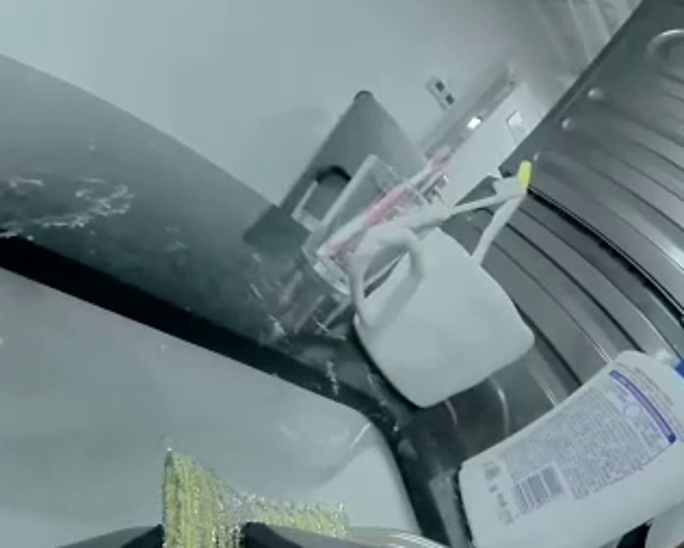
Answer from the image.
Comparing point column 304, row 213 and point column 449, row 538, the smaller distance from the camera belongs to point column 449, row 538.
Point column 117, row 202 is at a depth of thirteen centimetres.
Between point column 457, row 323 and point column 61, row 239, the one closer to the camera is point column 61, row 239.
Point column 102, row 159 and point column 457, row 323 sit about twenty-two centimetres from each other.
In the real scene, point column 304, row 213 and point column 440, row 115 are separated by one hundred eleven centimetres, point to point.
